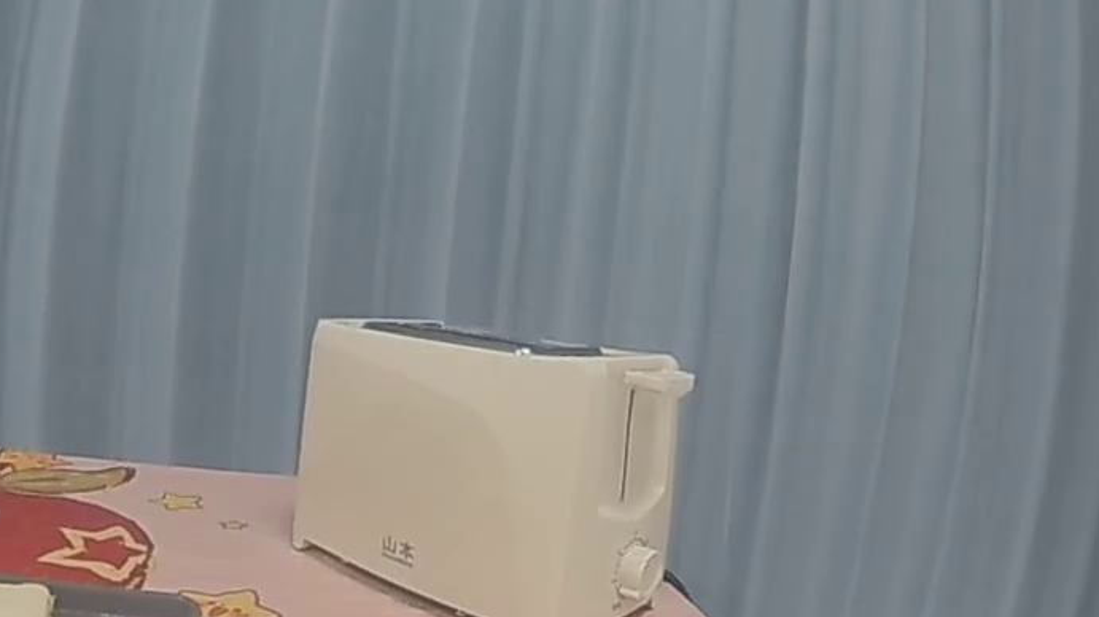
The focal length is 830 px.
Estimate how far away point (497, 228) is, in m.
1.248
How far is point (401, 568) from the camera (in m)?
0.472
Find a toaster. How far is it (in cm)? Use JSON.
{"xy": [477, 471], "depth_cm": 44.1}
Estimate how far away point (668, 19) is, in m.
1.272
